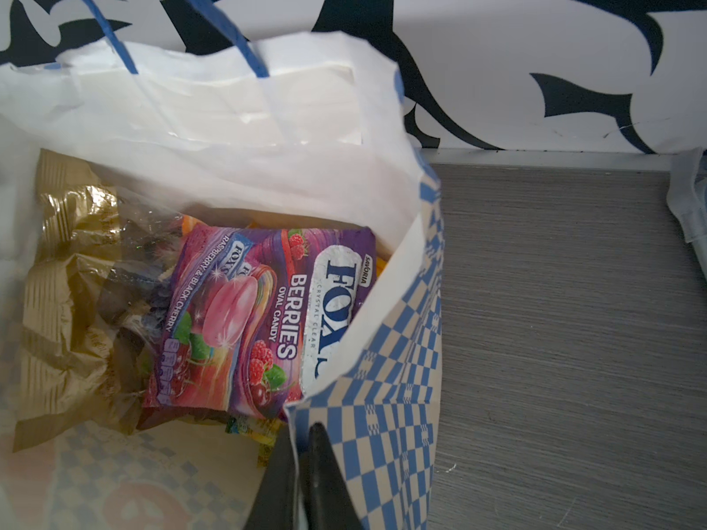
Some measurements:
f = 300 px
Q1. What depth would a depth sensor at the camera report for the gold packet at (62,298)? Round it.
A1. approximately 16 centimetres

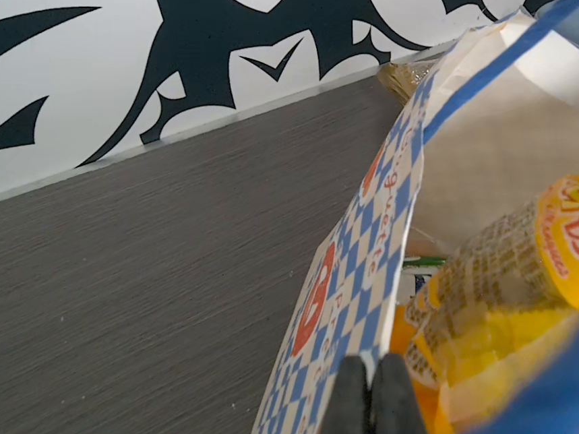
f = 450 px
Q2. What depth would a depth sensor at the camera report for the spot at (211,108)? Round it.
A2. approximately 60 centimetres

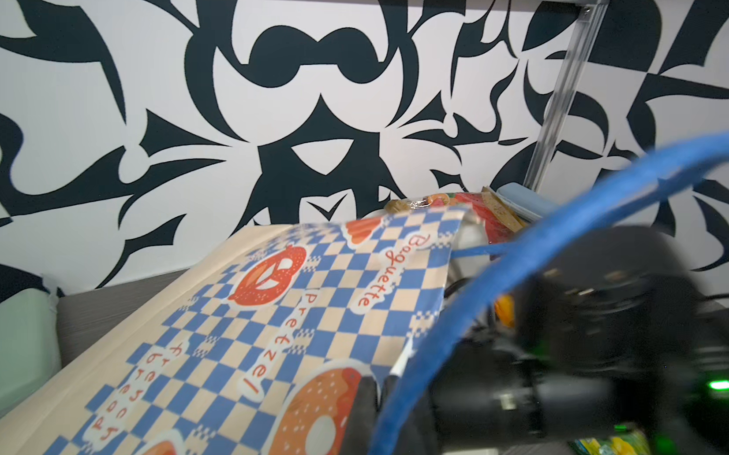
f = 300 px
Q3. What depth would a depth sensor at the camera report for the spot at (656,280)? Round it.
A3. approximately 11 centimetres

